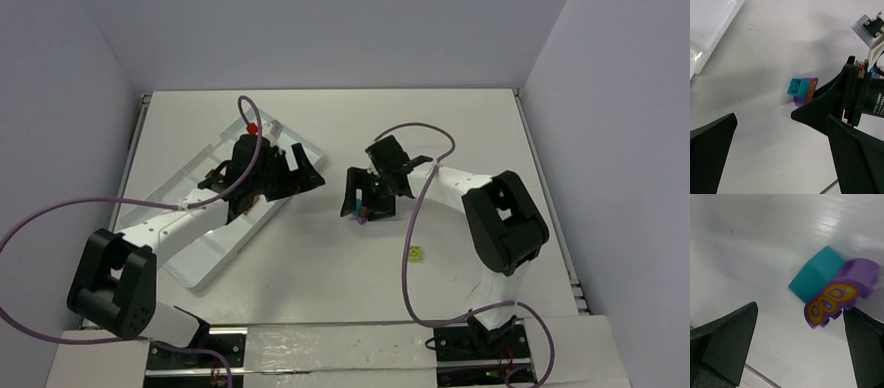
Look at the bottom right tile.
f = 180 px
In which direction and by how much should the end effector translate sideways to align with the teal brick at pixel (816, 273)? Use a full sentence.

The lateral offset of the teal brick at pixel (816, 273) from the gripper fingertips is 1.2 centimetres right.

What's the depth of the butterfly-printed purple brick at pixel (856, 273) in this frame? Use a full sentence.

Looking through the camera, the butterfly-printed purple brick at pixel (856, 273) is about 11.0 centimetres away.

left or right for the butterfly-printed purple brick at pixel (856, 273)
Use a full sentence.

Compared with the jaws, the butterfly-printed purple brick at pixel (856, 273) is off to the right.

